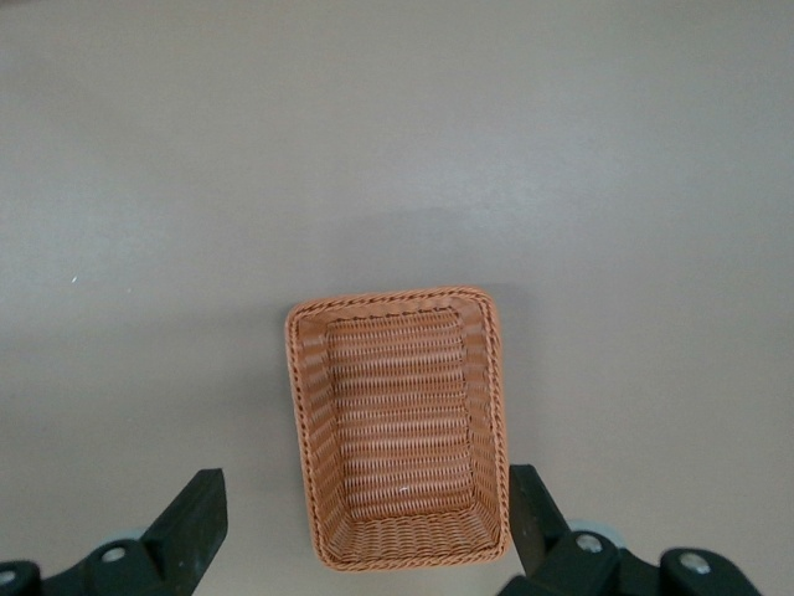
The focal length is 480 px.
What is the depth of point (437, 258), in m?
0.59
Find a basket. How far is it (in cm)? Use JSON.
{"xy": [395, 373], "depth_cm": 61.1}
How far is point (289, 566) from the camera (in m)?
0.65
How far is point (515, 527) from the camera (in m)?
0.14
